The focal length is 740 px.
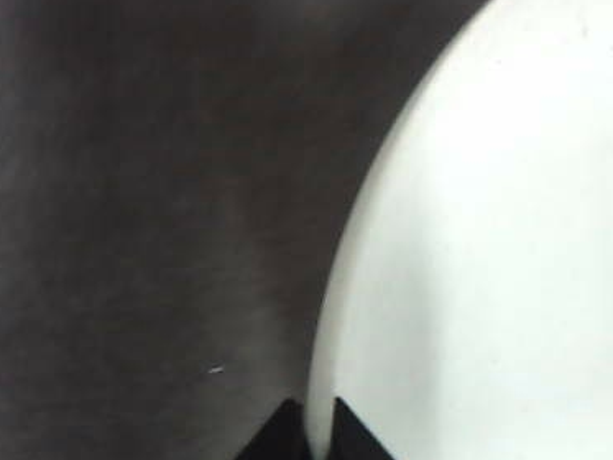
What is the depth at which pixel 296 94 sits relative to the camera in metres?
0.237

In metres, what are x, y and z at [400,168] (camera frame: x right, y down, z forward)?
(0.014, -0.010, 0.115)

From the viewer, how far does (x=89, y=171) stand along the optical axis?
22.2 centimetres

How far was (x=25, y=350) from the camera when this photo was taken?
210 millimetres

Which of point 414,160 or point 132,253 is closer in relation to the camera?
point 414,160

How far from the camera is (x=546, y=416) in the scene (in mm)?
140

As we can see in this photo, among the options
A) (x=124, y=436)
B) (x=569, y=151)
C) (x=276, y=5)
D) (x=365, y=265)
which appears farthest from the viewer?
(x=276, y=5)

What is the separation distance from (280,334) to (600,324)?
101 mm

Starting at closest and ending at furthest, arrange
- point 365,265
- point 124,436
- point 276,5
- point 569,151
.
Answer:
point 365,265 < point 569,151 < point 124,436 < point 276,5

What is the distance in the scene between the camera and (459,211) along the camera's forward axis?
126 millimetres

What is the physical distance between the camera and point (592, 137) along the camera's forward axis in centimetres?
14.2

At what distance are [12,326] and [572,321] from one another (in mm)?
150

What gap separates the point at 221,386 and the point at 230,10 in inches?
4.62

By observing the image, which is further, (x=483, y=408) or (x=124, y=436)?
(x=124, y=436)

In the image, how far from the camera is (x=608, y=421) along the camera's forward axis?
0.492 ft

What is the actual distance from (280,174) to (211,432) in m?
0.080

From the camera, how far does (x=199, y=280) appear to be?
222 millimetres

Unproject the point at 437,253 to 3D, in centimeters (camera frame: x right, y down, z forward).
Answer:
(2.2, 0.4, 12.4)

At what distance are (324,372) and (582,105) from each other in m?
0.073

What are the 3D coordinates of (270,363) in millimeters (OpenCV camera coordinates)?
(-11, 40, 221)

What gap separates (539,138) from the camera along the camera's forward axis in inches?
5.28

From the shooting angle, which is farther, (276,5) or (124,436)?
(276,5)

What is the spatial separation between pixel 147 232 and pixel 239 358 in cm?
4.6
